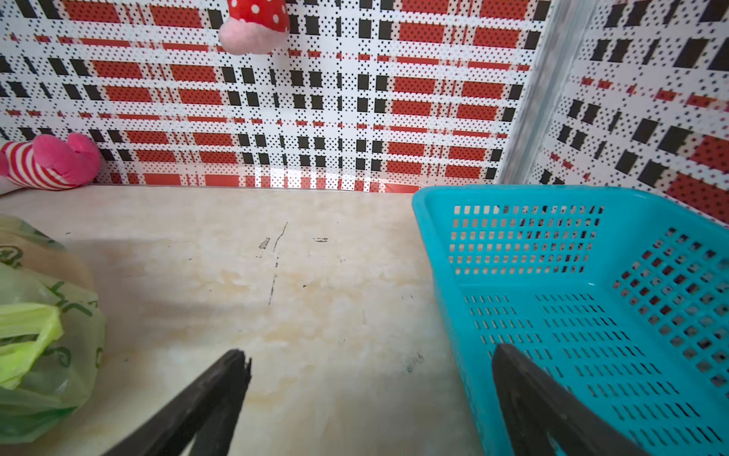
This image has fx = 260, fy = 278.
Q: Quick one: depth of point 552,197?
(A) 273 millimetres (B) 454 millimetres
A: (A) 273 millimetres
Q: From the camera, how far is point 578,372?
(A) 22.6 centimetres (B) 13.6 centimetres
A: (A) 22.6 centimetres
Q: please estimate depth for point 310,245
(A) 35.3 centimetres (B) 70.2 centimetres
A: (A) 35.3 centimetres
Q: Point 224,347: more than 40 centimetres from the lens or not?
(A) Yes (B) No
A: (B) No
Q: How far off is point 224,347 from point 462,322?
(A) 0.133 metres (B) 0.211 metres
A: (B) 0.211 metres
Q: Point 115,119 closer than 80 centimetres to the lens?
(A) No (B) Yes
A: (B) Yes
